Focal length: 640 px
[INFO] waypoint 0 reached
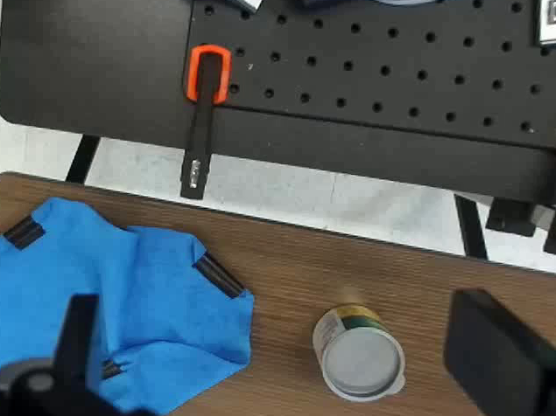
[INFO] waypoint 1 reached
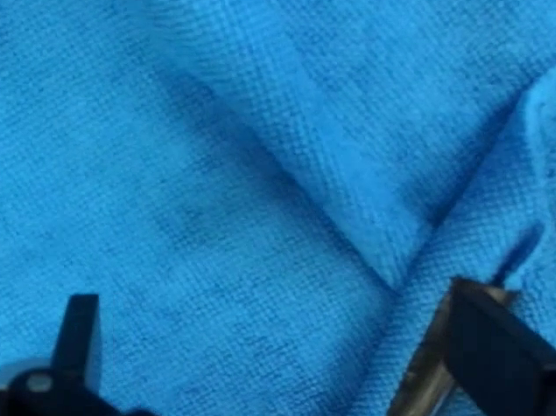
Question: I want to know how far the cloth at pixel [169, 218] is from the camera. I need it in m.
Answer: 0.184 m

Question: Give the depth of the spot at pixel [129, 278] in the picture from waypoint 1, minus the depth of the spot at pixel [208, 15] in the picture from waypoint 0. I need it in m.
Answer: -0.280 m

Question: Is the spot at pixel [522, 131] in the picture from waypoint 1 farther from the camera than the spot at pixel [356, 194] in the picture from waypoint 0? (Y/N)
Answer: N

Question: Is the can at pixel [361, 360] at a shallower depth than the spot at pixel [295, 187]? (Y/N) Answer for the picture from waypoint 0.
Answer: Y

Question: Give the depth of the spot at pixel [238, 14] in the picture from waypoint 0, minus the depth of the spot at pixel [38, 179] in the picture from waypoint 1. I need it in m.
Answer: 0.286 m

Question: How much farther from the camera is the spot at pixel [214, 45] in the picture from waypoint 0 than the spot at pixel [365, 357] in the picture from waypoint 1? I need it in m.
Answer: 0.264 m

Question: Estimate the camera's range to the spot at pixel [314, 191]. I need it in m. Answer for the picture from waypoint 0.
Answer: 1.227 m

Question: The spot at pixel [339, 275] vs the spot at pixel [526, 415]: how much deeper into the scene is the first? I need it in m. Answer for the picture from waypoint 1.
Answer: 0.058 m

